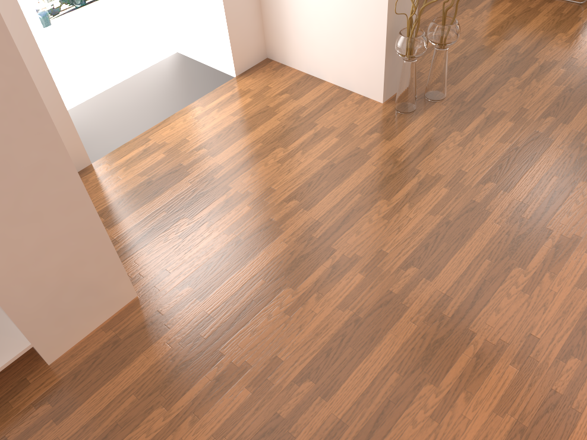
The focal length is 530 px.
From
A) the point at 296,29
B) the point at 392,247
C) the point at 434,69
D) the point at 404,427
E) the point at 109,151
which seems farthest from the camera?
the point at 109,151

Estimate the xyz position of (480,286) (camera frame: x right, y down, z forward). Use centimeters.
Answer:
(90, 32, 252)

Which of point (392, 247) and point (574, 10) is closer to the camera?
point (392, 247)

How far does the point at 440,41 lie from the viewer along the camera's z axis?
329 cm

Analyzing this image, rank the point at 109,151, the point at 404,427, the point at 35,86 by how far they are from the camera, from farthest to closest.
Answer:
the point at 109,151, the point at 404,427, the point at 35,86

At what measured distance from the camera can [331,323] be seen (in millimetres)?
2445

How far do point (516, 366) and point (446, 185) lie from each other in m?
1.16

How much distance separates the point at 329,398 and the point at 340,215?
1.07m

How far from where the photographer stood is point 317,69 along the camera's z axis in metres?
3.91

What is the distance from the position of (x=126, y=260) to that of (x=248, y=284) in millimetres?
698

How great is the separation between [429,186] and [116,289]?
1.79 m

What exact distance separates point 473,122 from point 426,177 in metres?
0.65

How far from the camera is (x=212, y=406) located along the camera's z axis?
2204 millimetres

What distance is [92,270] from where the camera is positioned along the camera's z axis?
2.35 m

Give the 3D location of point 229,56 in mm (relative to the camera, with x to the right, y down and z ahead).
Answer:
(-485, -1229, 3974)

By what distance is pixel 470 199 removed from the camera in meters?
2.94

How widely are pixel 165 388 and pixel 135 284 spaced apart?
0.64 m

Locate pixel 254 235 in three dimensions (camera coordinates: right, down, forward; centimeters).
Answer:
(-21, 8, 288)

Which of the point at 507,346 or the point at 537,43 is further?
the point at 537,43

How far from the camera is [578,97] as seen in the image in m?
3.54

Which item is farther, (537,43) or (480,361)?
(537,43)

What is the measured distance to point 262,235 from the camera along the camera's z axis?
2.87 meters

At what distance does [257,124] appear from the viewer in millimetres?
3601
